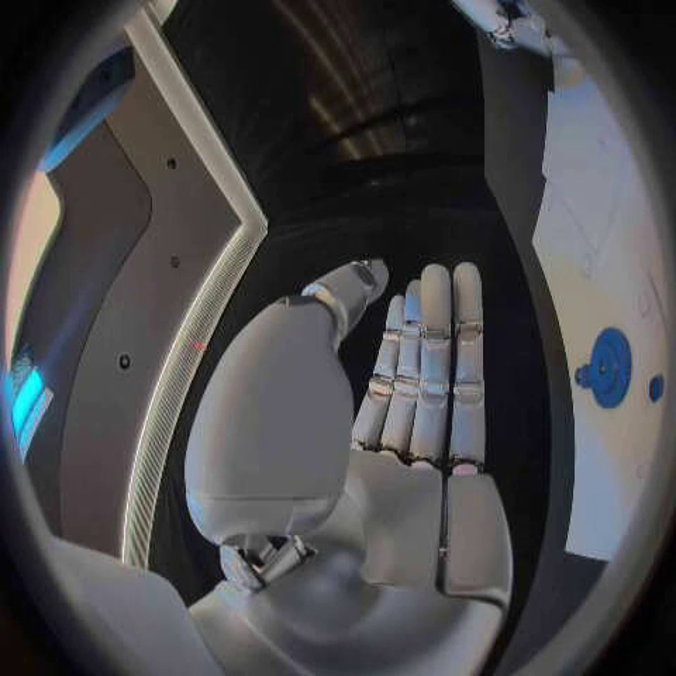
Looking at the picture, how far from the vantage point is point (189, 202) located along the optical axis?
112.8 centimetres

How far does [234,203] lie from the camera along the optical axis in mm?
1446

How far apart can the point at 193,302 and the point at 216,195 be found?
79.6 centimetres

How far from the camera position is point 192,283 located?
1.269m

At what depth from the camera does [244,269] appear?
151.9 centimetres

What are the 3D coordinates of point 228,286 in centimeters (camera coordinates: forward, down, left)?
(144.3, -35.7, 95.2)

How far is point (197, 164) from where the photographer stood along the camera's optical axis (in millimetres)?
1098

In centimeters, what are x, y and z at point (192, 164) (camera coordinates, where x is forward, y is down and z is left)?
(105.5, -118.6, 125.4)

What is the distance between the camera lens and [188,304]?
1.258 metres

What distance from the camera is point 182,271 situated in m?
1.182

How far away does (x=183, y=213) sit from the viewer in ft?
3.632

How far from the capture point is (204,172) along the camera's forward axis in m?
1.173

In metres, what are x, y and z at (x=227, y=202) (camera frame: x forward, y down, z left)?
(1.408, -1.012, 1.043)
